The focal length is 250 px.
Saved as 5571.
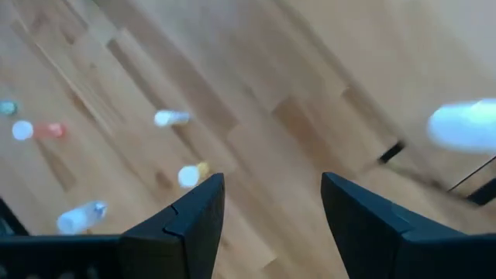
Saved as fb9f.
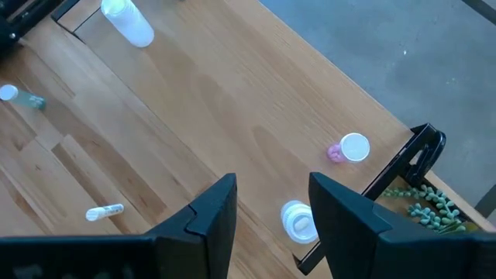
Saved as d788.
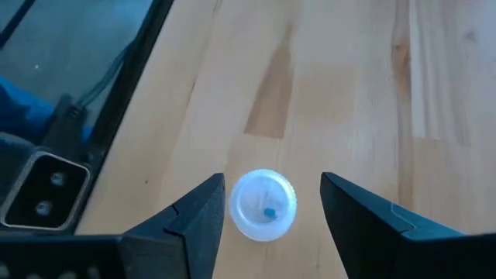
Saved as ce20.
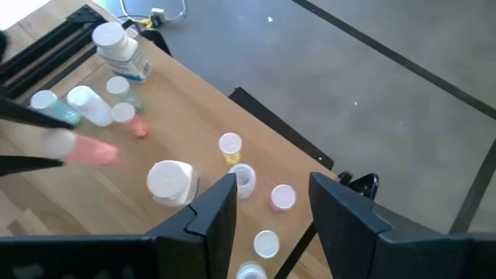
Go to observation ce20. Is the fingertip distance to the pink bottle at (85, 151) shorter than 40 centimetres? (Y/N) Y
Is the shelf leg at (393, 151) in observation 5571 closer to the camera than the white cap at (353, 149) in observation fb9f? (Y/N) N
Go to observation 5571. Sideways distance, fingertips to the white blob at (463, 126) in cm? right: 12.9
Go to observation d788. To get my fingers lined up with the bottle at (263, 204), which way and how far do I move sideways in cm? left: 0.4
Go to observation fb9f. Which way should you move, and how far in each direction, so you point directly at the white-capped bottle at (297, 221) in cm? right: 2.8 / down: 9.2
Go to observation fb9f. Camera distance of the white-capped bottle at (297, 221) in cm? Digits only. 22.6
